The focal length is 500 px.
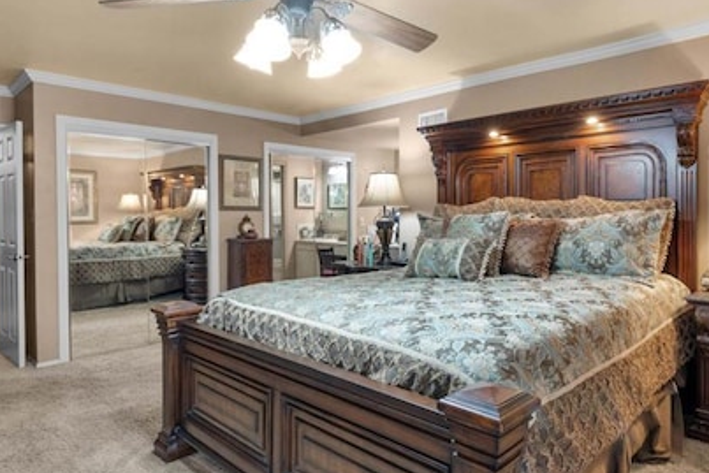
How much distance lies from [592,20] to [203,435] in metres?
3.10

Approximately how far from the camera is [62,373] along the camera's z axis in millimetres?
4306

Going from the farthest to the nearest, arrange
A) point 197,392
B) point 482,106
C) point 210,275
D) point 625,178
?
point 210,275 > point 482,106 > point 625,178 > point 197,392

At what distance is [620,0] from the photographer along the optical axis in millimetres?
2546

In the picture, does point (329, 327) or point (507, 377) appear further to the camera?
point (329, 327)

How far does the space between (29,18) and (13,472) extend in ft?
8.24

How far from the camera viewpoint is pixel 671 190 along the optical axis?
2866 millimetres

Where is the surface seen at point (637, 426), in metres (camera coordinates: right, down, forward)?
(1.26, 0.85, 2.07)

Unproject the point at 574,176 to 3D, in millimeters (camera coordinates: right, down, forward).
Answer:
(1568, -426, 3345)

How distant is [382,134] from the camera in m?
6.36

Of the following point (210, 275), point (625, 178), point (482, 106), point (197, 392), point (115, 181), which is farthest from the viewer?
point (115, 181)

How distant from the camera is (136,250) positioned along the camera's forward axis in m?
6.68

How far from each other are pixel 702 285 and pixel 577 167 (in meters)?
1.15

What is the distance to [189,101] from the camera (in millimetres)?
5245

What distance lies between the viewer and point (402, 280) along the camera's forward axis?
289cm

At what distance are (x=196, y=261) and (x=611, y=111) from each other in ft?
15.5

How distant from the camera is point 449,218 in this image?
3.42m

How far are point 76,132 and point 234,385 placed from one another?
342cm

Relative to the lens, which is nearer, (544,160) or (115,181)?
(544,160)

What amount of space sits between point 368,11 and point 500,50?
1.68 meters

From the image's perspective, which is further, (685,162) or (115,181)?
(115,181)

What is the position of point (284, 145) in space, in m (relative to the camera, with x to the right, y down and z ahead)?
(-0.77, -1.07, 6.00)

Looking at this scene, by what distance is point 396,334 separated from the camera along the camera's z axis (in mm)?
1648
